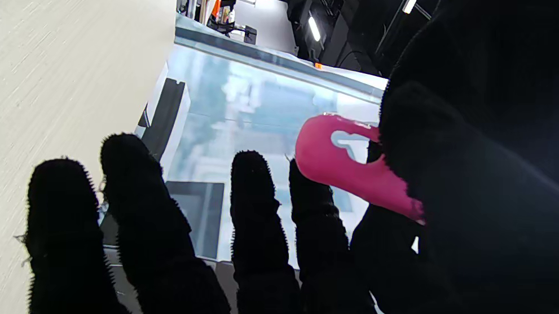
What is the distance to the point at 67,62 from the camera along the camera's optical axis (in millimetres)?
308

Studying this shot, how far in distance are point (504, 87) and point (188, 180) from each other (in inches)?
24.95

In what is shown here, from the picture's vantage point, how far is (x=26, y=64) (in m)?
0.246

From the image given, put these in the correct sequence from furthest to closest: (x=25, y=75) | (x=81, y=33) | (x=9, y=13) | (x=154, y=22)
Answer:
(x=154, y=22)
(x=81, y=33)
(x=25, y=75)
(x=9, y=13)

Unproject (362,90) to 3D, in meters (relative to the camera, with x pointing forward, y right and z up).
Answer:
(1.038, 0.285, 0.227)

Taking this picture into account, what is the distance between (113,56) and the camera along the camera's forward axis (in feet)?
1.388

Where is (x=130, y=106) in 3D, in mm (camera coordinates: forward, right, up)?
(550, -262, 89)

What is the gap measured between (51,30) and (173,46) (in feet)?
2.194

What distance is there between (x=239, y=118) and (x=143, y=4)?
39.2cm

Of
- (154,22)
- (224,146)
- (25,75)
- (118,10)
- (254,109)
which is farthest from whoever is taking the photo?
(254,109)

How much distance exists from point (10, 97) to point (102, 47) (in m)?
0.176

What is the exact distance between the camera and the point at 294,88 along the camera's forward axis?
3.301 ft

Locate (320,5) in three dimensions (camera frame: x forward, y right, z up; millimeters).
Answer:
(3941, 540, 1967)

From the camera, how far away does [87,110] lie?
0.376 meters

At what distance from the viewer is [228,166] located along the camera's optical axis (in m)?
0.710

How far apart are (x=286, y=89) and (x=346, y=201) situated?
0.478 m

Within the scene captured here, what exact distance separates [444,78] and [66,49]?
0.337 meters

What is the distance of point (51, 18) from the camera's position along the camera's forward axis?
267mm

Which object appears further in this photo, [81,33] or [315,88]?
[315,88]

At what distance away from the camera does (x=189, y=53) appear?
2.988 feet

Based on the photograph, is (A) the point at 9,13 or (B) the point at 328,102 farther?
(B) the point at 328,102

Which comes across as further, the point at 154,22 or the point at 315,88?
the point at 315,88

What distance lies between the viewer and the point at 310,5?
12.913 ft
